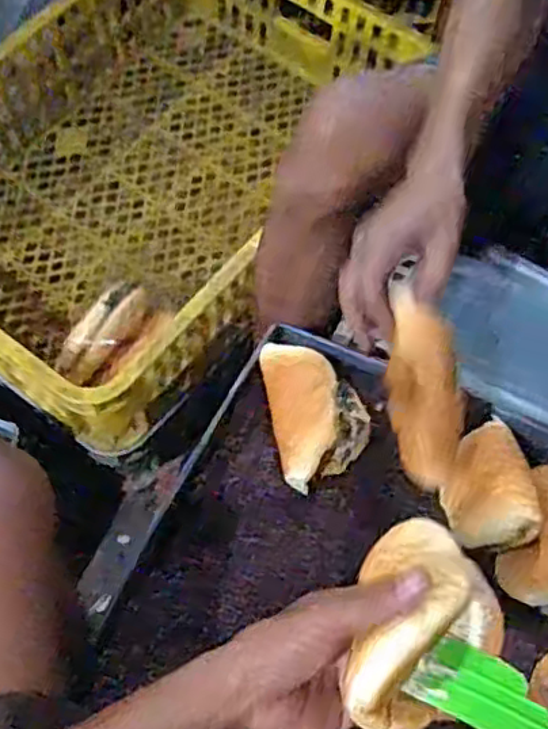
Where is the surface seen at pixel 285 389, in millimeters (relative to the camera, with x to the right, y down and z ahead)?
(10, 25, 733)

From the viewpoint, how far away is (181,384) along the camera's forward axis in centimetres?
90.3

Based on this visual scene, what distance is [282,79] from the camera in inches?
45.13

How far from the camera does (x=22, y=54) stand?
3.413ft

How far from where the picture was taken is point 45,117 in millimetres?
1074

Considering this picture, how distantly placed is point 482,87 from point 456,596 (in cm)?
44.3

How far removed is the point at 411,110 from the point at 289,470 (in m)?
0.33

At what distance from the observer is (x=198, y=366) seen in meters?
0.92

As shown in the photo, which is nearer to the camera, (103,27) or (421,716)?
(421,716)

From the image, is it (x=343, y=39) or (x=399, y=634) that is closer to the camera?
(x=399, y=634)

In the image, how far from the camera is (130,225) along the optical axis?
1.04 metres

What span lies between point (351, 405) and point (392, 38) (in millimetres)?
521

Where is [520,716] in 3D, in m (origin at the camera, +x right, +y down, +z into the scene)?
(0.128, 0.182, 0.392)

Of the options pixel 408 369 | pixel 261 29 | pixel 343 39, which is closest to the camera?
pixel 408 369

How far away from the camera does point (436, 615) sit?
393mm

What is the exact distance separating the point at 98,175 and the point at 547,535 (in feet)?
2.42

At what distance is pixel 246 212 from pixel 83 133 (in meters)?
0.24

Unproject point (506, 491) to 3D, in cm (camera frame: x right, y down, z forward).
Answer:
(19.0, 10.4, 64.2)

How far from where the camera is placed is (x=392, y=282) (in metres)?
0.62

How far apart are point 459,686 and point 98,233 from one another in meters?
0.78

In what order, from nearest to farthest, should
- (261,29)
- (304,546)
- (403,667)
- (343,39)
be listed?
(403,667), (304,546), (343,39), (261,29)

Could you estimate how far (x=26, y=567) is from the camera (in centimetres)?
48.4

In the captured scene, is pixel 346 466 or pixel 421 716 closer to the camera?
pixel 421 716
